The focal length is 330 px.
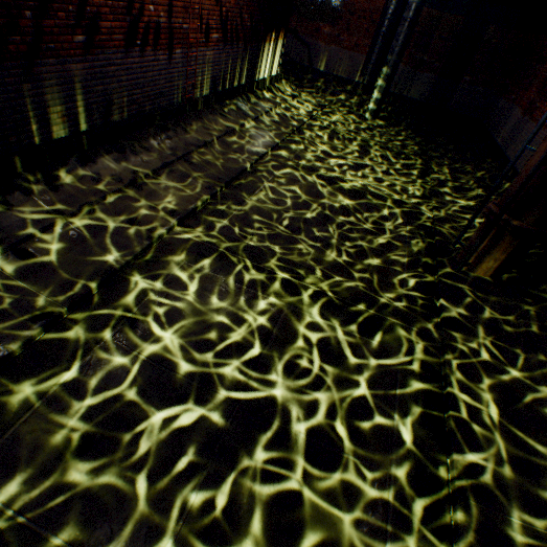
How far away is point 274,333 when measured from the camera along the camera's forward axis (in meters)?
5.05

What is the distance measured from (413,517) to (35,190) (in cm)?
669

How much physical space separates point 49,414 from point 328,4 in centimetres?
2171

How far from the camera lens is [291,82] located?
18796mm

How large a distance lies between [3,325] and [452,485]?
5398 millimetres

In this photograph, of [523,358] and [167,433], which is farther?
[523,358]

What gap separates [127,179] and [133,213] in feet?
3.02

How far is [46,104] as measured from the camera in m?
5.44

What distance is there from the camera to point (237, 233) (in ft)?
22.4

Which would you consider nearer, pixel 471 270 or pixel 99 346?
pixel 99 346

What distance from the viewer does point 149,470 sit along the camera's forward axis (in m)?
3.25

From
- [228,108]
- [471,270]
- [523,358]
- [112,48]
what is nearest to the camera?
[523,358]

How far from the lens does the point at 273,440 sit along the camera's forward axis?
3802 millimetres

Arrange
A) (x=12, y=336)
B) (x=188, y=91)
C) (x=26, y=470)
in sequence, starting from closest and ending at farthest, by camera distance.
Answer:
(x=26, y=470) → (x=12, y=336) → (x=188, y=91)

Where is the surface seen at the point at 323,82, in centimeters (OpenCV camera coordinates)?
(273, -1055, 1911)

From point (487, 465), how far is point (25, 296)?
5936mm

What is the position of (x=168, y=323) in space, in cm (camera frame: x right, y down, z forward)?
(-150, 72, 469)

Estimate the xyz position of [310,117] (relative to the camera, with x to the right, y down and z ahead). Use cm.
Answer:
(150, -649, 1435)

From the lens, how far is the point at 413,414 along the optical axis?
434 centimetres

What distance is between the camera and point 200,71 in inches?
373

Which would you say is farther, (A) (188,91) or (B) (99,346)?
(A) (188,91)

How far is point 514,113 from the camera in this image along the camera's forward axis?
14.0 m

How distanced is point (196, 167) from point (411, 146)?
10858 mm
